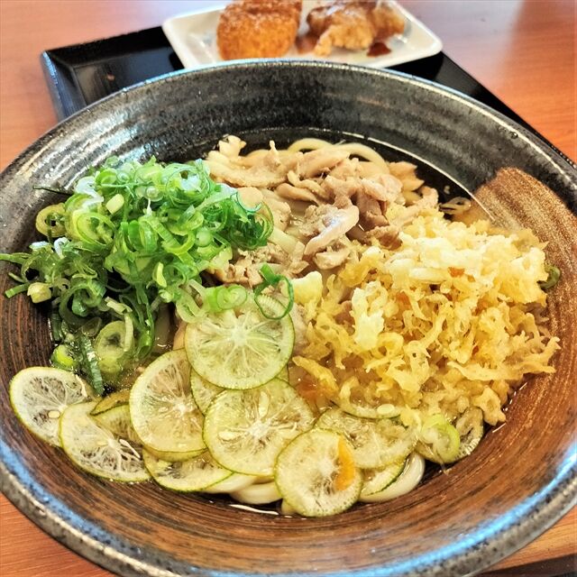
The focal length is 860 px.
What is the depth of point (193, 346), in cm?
31.1
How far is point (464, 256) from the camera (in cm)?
31.6
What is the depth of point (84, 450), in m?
0.293
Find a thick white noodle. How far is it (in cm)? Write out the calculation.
Pixel: (400, 482)
Edges: (363, 502), (424, 463)
Size in pixels = √((424 - 363)² + (502 - 463)²) = 72 px
Real size ≈ 2.5 cm
Depth = focal length × real size / size in pixels = 860 × 2.5 / 72 = 29.9 cm
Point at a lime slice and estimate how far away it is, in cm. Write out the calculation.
Pixel: (254, 425)
Edges: (210, 451), (303, 399)
Size in pixels = √((303 - 210)² + (451 - 399)²) = 107 px
Real size ≈ 3.7 cm
Depth = focal length × real size / size in pixels = 860 × 3.7 / 107 = 29.7 cm
